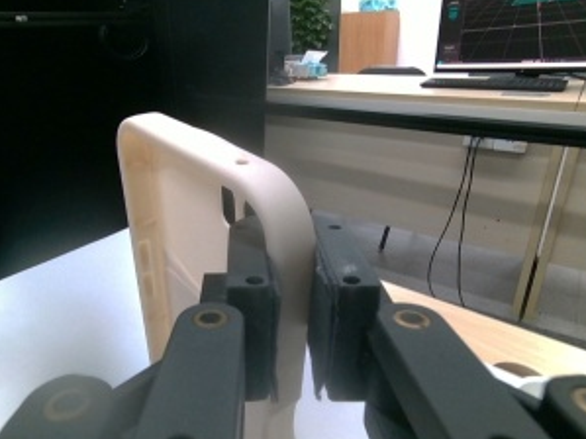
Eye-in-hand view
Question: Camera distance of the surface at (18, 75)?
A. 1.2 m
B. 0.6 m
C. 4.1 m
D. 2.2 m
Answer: A

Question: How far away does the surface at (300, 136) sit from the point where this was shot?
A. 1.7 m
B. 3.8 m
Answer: A

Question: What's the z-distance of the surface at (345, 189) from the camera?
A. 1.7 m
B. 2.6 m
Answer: A

